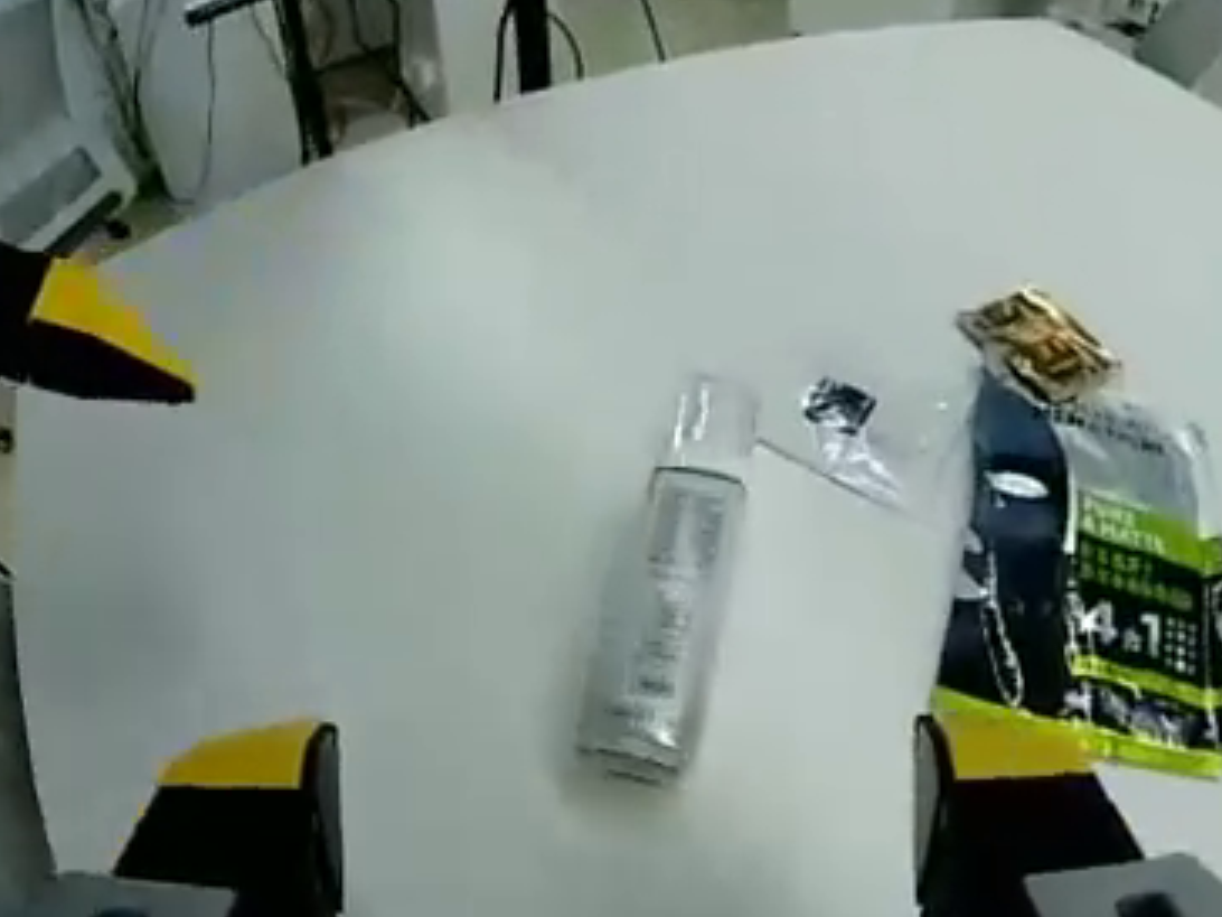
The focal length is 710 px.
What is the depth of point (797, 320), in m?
0.29
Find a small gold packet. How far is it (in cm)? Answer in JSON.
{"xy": [1035, 337], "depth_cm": 28.3}
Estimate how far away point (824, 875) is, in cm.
14.8
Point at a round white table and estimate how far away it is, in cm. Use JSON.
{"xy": [501, 246], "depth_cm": 33.3}
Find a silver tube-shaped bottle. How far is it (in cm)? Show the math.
Pixel: (669, 613)
Opposite edges: (632, 570), (727, 589)
Size in pixels = sqrt((727 - 632)**2 + (589 - 570)**2) = 97 px
Actual size ~ 2.5 cm
Depth = focal length * actual size / size in pixels = 710 * 2.5 / 97 = 18.3 cm
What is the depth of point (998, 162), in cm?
41.0
